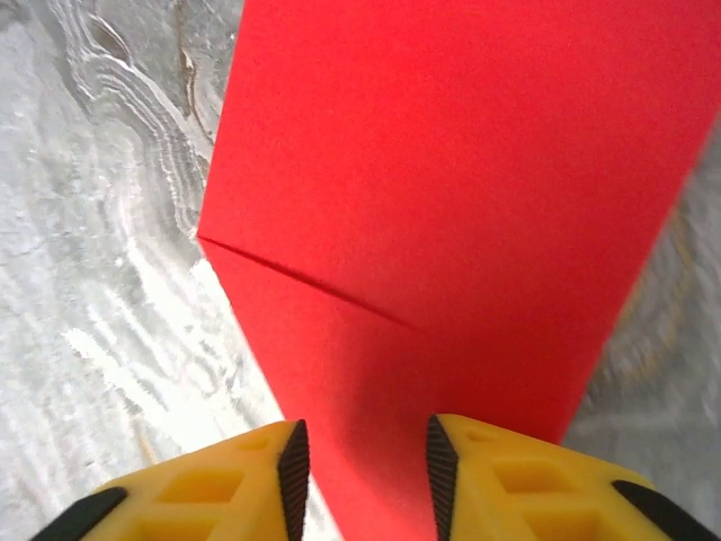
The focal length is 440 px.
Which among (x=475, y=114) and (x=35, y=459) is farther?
(x=35, y=459)

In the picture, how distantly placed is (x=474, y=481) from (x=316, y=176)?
0.223 ft

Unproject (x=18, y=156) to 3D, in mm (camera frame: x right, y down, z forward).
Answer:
(-99, -33, 126)

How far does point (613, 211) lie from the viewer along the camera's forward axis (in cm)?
8.3

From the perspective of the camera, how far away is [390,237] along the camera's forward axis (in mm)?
95

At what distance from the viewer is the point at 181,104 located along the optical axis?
0.354 feet

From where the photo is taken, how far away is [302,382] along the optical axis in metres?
0.11

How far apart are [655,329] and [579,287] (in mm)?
17

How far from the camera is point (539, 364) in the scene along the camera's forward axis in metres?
0.09

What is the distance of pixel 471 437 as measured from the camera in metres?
0.08

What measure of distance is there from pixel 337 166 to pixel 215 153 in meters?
0.03

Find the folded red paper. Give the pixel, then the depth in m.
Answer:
(451, 203), 0.091 m

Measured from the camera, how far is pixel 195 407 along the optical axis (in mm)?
122

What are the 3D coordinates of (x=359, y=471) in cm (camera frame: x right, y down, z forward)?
(-0.1, 5.0, 10.9)

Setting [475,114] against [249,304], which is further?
[249,304]

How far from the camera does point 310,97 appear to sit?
96 mm

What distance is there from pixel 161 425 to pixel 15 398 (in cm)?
5.8

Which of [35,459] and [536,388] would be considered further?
[35,459]
